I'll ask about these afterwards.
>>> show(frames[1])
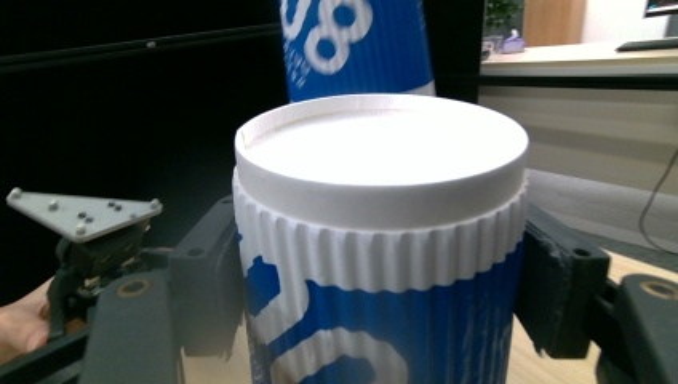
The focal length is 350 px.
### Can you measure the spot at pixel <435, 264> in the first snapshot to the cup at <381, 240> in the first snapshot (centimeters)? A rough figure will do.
1 cm or so.

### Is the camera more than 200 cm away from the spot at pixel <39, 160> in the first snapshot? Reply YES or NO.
NO

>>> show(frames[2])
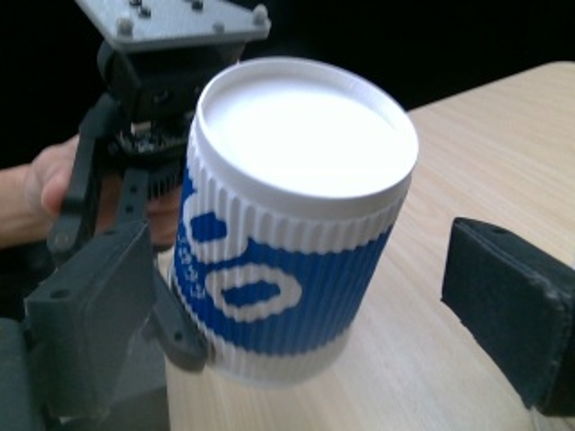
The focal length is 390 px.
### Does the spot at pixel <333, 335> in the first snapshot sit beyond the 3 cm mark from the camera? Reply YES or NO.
YES

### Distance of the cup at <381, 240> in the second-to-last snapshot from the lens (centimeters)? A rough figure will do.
That's 6 cm.

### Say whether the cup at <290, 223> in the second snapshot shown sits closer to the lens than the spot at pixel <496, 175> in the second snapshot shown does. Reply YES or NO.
YES

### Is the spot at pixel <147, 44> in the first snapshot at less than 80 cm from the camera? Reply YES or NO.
NO

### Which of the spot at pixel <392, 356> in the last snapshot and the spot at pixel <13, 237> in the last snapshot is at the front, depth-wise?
It's the spot at pixel <392, 356> in the last snapshot.

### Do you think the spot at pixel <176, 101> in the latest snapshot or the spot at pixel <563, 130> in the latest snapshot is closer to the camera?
The spot at pixel <176, 101> in the latest snapshot.

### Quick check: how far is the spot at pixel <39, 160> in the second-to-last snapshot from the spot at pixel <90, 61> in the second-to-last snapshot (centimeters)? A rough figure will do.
The distance is about 32 cm.

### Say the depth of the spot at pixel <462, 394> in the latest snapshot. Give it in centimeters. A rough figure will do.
The depth is 22 cm.

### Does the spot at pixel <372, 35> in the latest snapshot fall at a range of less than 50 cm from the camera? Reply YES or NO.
NO

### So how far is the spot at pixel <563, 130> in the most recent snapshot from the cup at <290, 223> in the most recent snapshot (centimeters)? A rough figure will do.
roughly 44 cm

